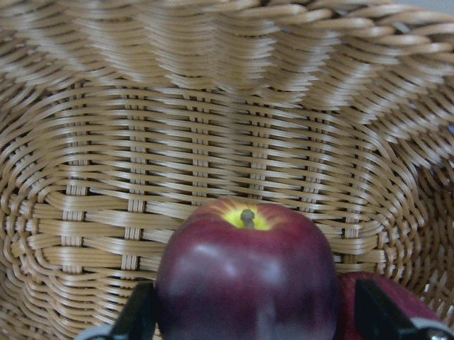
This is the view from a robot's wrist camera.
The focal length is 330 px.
Tell the distance of the fingers tips to the basket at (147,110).
4 inches
